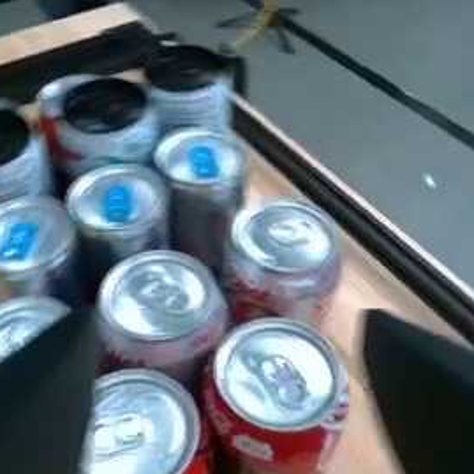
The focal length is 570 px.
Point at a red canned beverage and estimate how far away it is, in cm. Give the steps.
Position in the image: (282, 254)
Endpoints: (226, 260), (341, 263)
Apparent size = √((341 - 226)² + (263 - 260)²) = 115 px
Physical size ≈ 5.9 cm
Depth = focal length × physical size / apparent size = 570 × 5.9 / 115 = 29.2 cm
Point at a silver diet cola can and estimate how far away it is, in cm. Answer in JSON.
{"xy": [22, 237], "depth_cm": 28.9}
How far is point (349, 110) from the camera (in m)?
2.175
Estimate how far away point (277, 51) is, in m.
2.493
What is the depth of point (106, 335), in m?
0.270
